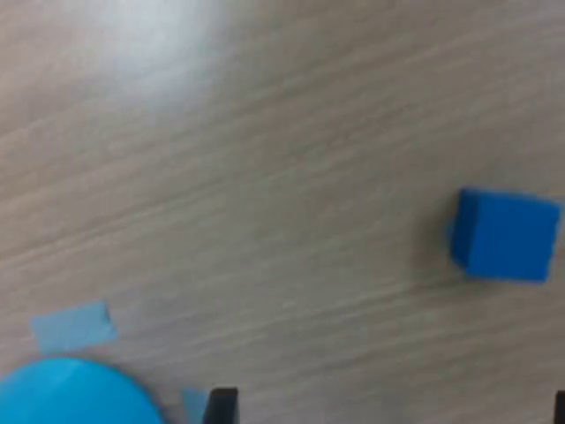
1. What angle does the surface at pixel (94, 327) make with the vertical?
~90°.
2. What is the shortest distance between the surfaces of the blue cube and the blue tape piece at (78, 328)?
~5.2 in.
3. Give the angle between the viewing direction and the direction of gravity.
~12°.
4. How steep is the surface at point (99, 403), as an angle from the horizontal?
~85°.
